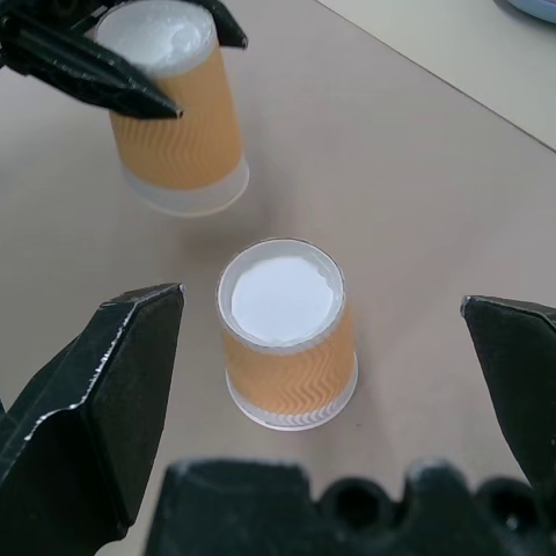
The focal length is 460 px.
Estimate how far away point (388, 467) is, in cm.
22.3
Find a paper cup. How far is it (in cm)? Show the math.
Position in the image: (286, 319)
Opposite edges: (224, 342), (351, 326)
Apparent size = sqrt((351 - 224)^2 + (342 - 326)^2) = 128 px
Actual size ≈ 5.4 cm
Depth = focal length * actual size / apparent size = 460 * 5.4 / 128 = 19.4 cm
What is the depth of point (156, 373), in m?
0.082
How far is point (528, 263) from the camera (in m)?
0.285
